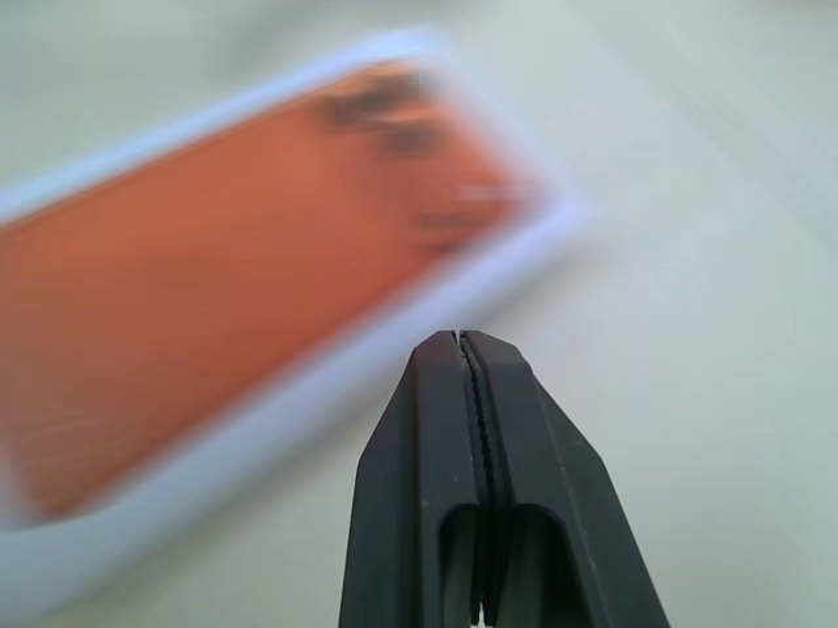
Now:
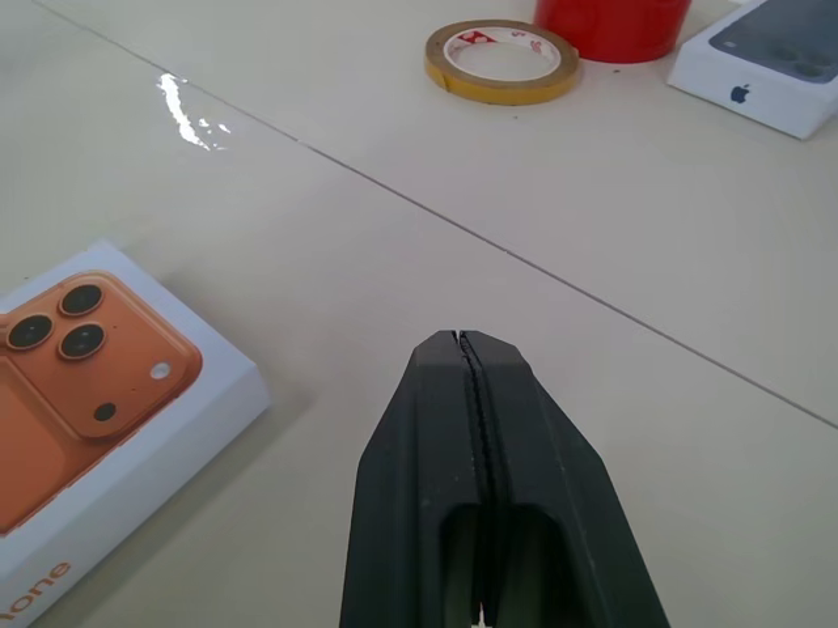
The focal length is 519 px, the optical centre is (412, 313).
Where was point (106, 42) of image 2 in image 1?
out of view
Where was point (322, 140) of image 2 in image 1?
out of view
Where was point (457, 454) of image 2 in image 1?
on the gripper
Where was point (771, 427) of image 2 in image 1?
out of view
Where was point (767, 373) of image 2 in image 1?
out of view
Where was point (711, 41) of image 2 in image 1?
out of view
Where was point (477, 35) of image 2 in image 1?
out of view
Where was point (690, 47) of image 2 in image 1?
out of view
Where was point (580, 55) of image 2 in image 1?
out of view
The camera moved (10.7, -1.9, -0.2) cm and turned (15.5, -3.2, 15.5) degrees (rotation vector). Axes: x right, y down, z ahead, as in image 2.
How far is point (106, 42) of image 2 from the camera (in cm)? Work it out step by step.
Match in image 1: out of view, so can't triangulate
Depth by eye ~ 39.3 cm
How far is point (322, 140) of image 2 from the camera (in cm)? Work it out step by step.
Match in image 1: out of view, so can't triangulate
Depth by eye ~ 30.7 cm
